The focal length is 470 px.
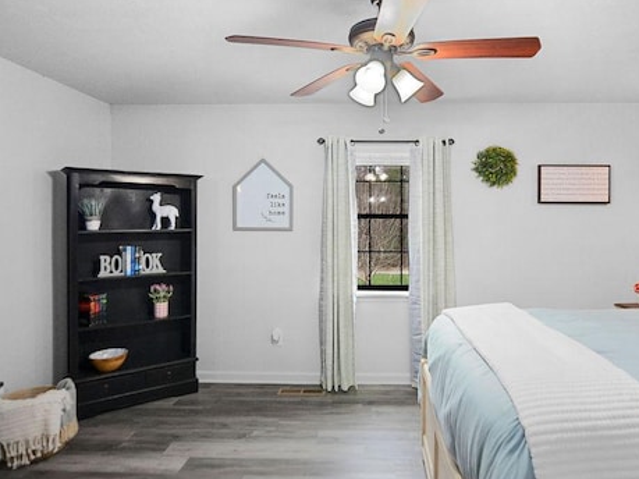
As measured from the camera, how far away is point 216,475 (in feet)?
8.97

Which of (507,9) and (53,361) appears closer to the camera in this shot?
(507,9)

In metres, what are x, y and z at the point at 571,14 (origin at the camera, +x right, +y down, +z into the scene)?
(1.28, -1.14, 2.29)

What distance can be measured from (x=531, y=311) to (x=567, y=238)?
1503mm

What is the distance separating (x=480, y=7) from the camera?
2249 mm

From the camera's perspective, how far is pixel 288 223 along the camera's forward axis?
14.1 ft

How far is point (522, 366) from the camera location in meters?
1.64

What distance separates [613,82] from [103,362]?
172 inches

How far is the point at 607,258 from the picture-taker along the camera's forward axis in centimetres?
394

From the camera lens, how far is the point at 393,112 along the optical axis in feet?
13.6

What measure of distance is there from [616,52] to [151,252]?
12.5 ft

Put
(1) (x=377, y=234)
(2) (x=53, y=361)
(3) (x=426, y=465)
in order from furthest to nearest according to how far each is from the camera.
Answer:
(1) (x=377, y=234)
(2) (x=53, y=361)
(3) (x=426, y=465)

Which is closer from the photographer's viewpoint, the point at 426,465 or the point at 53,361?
the point at 426,465

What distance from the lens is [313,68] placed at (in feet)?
10.7

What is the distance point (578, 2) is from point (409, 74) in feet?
2.82

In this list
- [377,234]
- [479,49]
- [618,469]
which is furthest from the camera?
[377,234]

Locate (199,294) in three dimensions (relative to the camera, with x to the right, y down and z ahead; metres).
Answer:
(-1.06, 0.50, 4.39)

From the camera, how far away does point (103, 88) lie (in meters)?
3.92

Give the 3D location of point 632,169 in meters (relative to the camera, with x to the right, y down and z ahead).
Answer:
(2.73, -0.61, 3.89)

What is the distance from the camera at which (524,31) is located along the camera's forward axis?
251cm

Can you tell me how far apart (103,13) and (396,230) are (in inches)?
113

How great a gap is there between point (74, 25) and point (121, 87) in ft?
3.88

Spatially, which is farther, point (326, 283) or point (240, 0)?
point (326, 283)
